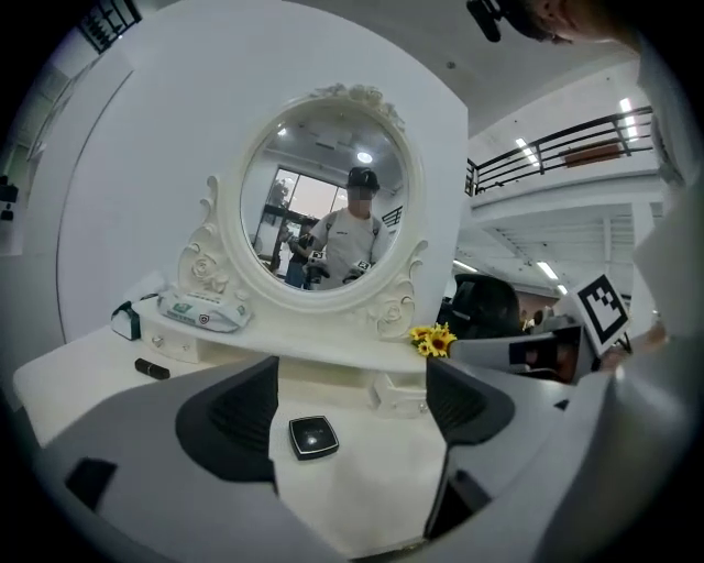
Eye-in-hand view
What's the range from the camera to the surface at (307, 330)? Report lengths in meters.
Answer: 0.405 m.
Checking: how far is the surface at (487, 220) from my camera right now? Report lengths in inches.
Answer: 84.8 in.
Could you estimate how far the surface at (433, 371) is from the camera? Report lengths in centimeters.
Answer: 7.1 cm.
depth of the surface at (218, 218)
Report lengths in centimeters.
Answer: 31.5 cm.
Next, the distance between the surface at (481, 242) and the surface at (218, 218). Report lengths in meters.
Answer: 4.242 m.
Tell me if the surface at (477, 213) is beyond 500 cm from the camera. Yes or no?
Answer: No.
